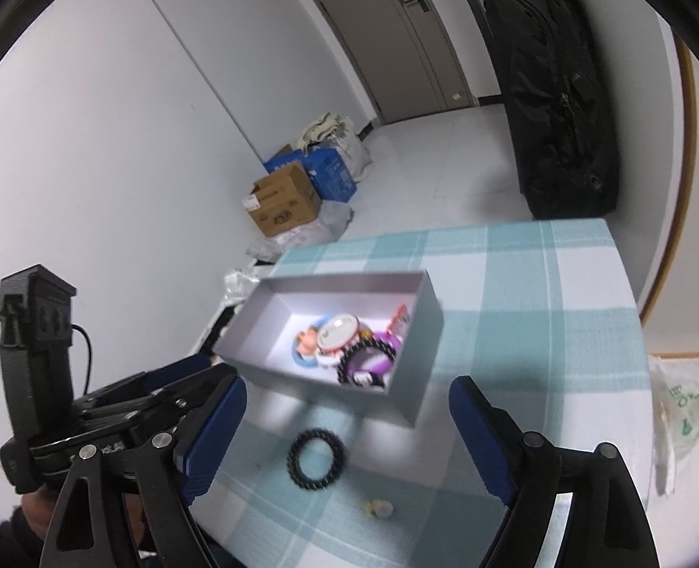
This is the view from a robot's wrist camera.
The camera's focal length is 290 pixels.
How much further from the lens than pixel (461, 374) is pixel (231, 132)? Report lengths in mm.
974 mm.
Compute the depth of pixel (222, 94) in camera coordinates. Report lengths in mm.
1103 mm.
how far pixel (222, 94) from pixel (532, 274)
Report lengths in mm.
1485 mm.
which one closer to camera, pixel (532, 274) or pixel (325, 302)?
Pixel (532, 274).
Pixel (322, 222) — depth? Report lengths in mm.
1203 mm.
